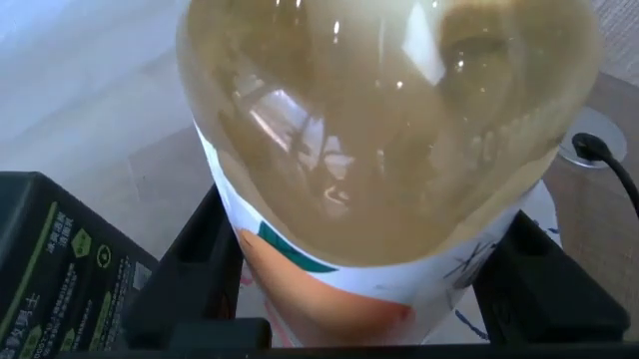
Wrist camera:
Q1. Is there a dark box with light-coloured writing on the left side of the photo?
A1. Yes, there is.

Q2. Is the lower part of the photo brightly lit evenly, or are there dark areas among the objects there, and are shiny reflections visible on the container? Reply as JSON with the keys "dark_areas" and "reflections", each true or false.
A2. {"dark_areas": true, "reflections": true}

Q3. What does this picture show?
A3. A close-up of a shiny, see-through container with a label showing an orange shape and a green leaf, held between dark gripper fingers, with a dark printed box to the left and a black cable to the right.

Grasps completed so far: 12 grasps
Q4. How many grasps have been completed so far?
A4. 12 grasps

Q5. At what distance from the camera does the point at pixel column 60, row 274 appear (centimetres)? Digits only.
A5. 9.4

